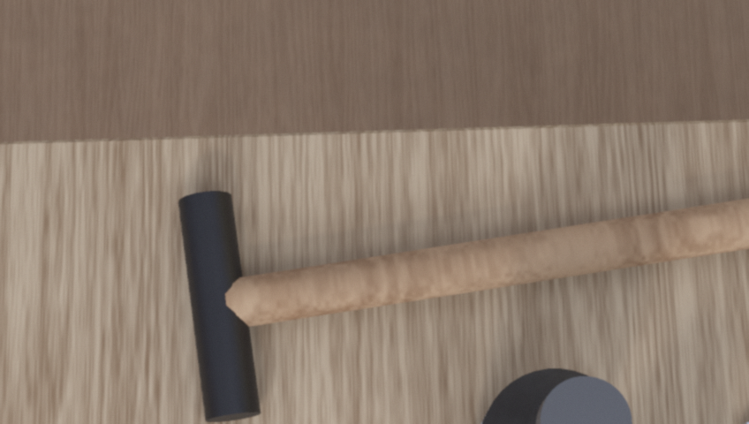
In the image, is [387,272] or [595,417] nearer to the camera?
[595,417]

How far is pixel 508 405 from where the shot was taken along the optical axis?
1.790ft

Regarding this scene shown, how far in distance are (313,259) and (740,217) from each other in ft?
0.693

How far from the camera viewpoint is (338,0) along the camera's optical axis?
5.477ft

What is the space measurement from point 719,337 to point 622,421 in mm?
254

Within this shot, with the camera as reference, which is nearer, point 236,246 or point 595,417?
point 595,417

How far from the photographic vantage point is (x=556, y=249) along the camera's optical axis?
69.1 centimetres

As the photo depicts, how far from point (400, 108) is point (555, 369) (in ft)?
3.575

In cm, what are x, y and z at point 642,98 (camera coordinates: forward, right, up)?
(163.3, 30.6, 13.0)

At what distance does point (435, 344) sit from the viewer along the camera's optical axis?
707mm

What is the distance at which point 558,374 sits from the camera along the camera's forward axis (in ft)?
1.819

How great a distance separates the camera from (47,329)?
2.339 feet

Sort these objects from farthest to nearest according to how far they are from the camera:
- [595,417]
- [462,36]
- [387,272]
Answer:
1. [462,36]
2. [387,272]
3. [595,417]

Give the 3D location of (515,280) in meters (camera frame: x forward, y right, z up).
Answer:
(0.695, 0.069, -0.033)

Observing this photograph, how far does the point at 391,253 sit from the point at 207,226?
9.1 cm

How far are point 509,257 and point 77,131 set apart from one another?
40.84 inches

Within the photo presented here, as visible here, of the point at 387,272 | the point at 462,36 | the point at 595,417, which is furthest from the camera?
the point at 462,36

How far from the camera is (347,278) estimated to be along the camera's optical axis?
0.690 meters

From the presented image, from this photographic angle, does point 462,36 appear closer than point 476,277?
No

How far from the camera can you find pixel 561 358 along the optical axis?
704mm

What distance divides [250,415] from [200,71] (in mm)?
1006

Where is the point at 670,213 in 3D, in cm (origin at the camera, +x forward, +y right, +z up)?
(69.9, 14.5, -0.1)

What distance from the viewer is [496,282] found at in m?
0.694
